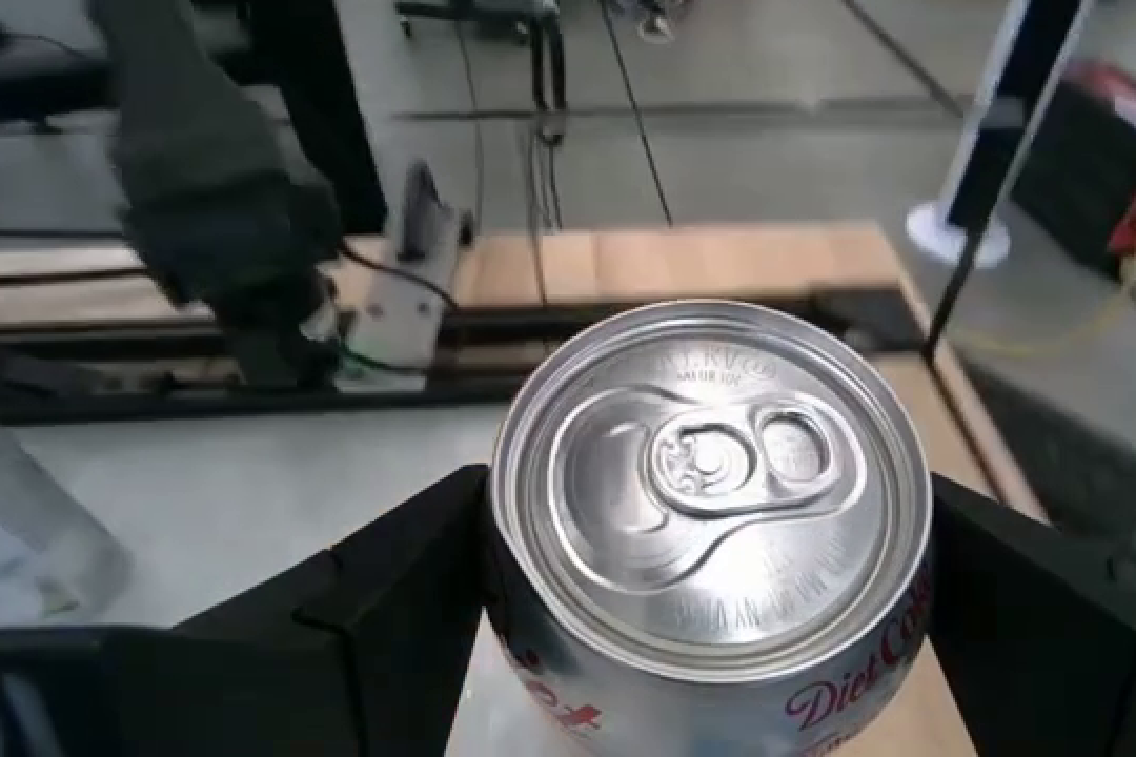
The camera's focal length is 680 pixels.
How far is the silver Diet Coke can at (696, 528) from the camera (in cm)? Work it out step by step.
Physical size ≈ 5.6 cm
Opposite edges: (489, 528), (932, 528)
Size in the image = 932 - 489 = 443 px
Depth = focal length · physical size / size in the image = 680 · 5.6 / 443 = 8.6 cm
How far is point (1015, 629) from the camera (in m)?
0.077
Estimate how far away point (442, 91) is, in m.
2.803
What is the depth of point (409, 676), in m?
0.075
